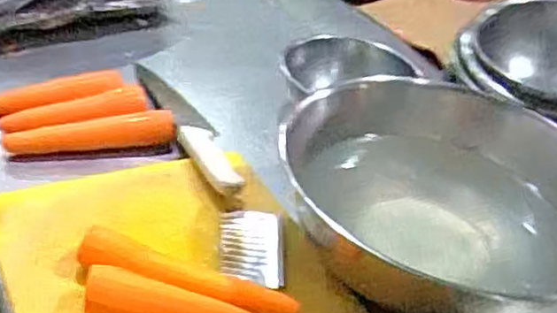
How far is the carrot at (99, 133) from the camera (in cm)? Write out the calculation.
Edges: (6, 153), (175, 125)
Actual span ≈ 20.7 cm
Span in pixels = √((175 - 6)² + (153 - 125)²) = 171 px
Focal length ≈ 640 px
Distance from the camera = focal length · actual span / span in pixels = 640 · 20.7 / 171 = 77.5 cm
